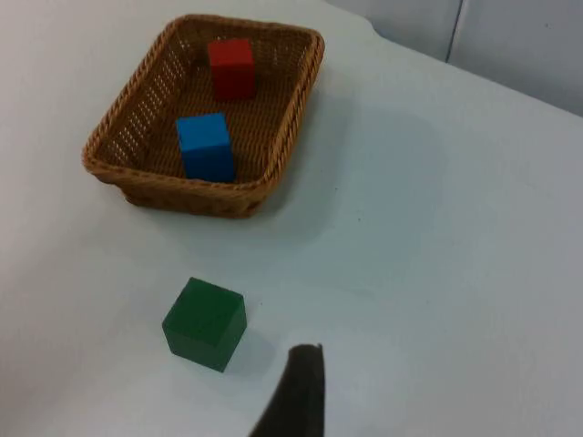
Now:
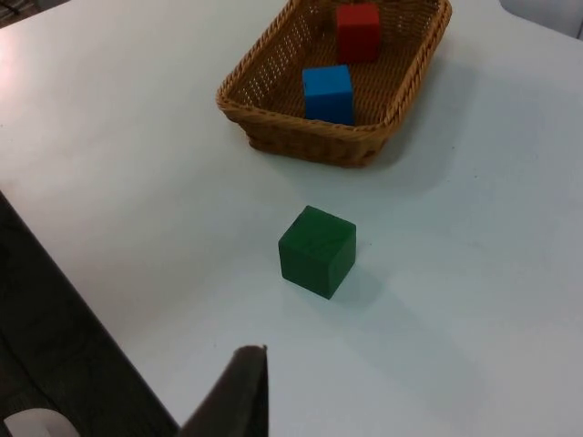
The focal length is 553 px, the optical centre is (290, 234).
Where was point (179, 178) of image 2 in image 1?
[50, 246]
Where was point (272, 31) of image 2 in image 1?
[141, 74]
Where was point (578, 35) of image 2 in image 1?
[448, 56]
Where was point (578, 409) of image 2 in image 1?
out of view
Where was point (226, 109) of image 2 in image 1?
[94, 172]
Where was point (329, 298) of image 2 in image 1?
[222, 371]
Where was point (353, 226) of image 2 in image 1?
[240, 296]
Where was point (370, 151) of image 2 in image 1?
[254, 202]
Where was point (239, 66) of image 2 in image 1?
[105, 119]
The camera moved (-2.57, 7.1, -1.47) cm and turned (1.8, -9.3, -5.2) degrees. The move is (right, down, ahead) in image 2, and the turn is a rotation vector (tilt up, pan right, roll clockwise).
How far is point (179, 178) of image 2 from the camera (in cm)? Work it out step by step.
In image 1: (50, 246)
Lens distortion: small
Without the rotation = (50, 246) rotated by (-1.8, 9.3, 5.2) degrees = (149, 246)
Shift in y = 246 - 178 = 68 px
Pixels from centre = 246 - 234 = 12 px
Depth = (focal length * move down - pixels from centre * move ahead) / shift = (553 * 7.1 - 12 * (-1.47)) / 68 = (3926.3 - (-17.64)) / 68 = 3943.94 / 68 = 58.0 cm
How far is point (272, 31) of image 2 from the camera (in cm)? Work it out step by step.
In image 1: (141, 74)
Lens distortion: small
Without the rotation = (141, 74) rotated by (-1.8, 9.3, 5.2) degrees = (248, 88)
Shift in y = 88 - 31 = 57 px
Pixels from centre = 88 - 234 = -146 px
Depth = (focal length * move down - pixels from centre * move ahead) / shift = (553 * 7.1 - (-146) * (-1.47)) / 57 = (3926.3 - 214.62) / 57 = 3711.68 / 57 = 65.1 cm
